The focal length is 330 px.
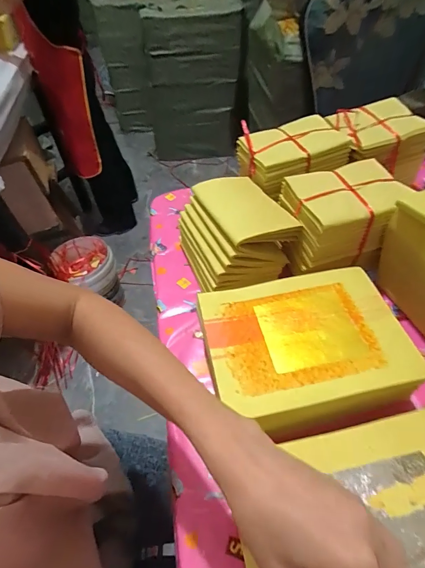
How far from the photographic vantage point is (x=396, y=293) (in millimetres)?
494

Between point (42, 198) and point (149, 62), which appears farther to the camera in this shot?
point (149, 62)

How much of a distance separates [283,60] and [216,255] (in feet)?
3.221

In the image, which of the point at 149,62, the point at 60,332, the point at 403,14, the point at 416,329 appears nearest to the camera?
the point at 60,332

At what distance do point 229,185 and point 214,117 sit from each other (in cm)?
152.4

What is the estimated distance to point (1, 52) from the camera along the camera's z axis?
128.0 centimetres

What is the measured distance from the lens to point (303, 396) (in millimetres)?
336

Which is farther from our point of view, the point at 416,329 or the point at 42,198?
the point at 42,198

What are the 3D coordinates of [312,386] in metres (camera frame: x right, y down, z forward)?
(0.103, 0.105, 0.342)

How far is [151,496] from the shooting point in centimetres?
52.2

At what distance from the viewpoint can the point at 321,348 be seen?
36.8cm

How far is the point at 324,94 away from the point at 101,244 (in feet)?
3.296

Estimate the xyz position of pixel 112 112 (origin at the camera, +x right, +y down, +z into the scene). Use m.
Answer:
(-0.741, -1.266, 2.422)

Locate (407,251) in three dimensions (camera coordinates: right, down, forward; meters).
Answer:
(0.264, -0.045, 0.448)

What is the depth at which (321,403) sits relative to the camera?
1.088 feet

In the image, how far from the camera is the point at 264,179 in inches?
21.74

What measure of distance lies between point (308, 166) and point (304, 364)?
345 millimetres

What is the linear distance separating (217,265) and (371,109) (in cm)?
41.6

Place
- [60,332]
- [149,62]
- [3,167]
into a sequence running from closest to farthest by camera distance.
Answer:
[60,332]
[3,167]
[149,62]

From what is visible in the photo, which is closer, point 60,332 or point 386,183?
point 60,332

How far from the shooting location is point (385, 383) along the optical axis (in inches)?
13.42

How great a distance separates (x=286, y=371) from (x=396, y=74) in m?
1.111

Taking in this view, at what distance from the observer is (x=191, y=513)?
354 mm
